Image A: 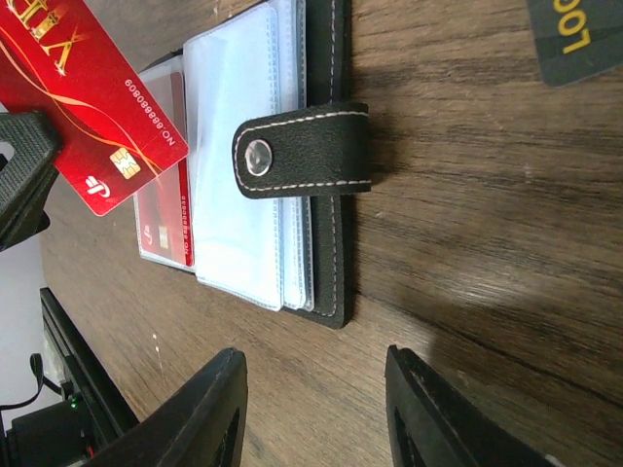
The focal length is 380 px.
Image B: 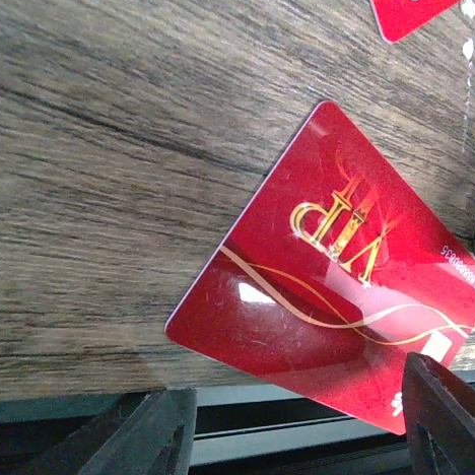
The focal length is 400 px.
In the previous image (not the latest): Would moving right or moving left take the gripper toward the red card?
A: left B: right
A
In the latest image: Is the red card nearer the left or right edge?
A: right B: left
A
